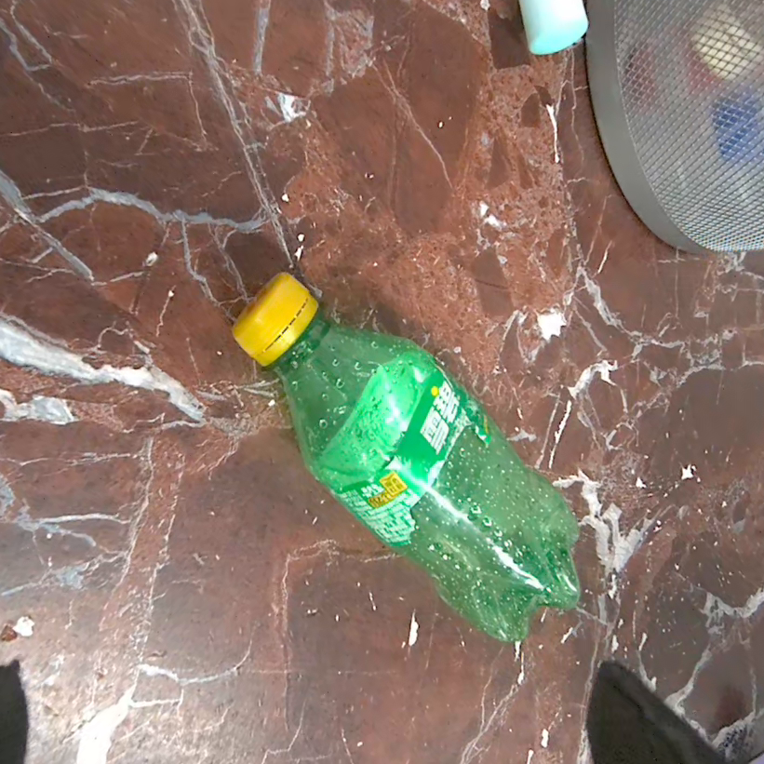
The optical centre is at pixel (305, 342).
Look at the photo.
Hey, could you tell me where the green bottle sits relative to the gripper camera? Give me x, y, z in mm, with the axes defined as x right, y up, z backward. (32, -29, -212)
